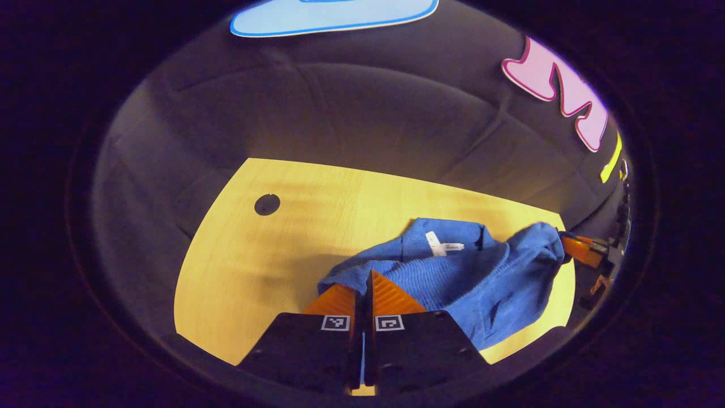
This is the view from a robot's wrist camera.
<question>Is the camera closer to the spot at (255, 169) than to the wooden table at (272, 249)?</question>
<answer>No.</answer>
<question>Can you estimate how far the spot at (321, 93) is from the wooden table at (272, 249)? In centimetres, please. Reply in plain English.</question>
<answer>Straight-line distance, the wooden table at (272, 249) to the spot at (321, 93): 30.4 centimetres.</answer>
<question>How far from the camera would you say the spot at (246, 207) is? In centimetres, please. Use a full sentence.</question>
<answer>The spot at (246, 207) appears at a camera distance of 33.3 centimetres.</answer>
<question>Camera-to-spot at (451, 160) range? In centimetres, please. Use a full sentence.</question>
<answer>The scene depth at the spot at (451, 160) is 31.0 centimetres.</answer>
<question>The spot at (288, 175) and the spot at (321, 93): which is further from the camera? Use a full sentence.</question>
<answer>Comparing how far the spot at (288, 175) and the spot at (321, 93) are from the camera, the farther is the spot at (288, 175).</answer>
<question>What is the distance between the spot at (255, 169) and the spot at (288, 175), measured point to point? In centimetres, please. Use a full sentence.</question>
<answer>The distance of the spot at (255, 169) from the spot at (288, 175) is about 9.7 centimetres.</answer>
<question>The spot at (408, 202) and the spot at (311, 243): which one is nearer to the camera? Use a full sentence.</question>
<answer>Out of the spot at (408, 202) and the spot at (311, 243), closest to the camera is the spot at (311, 243).</answer>
<question>Could you tell me how far apart the spot at (311, 243) and the spot at (451, 160) really are? In centimetres, please. Use a full sentence.</question>
<answer>Taking depth into account, the spot at (311, 243) and the spot at (451, 160) are 31.8 centimetres apart.</answer>
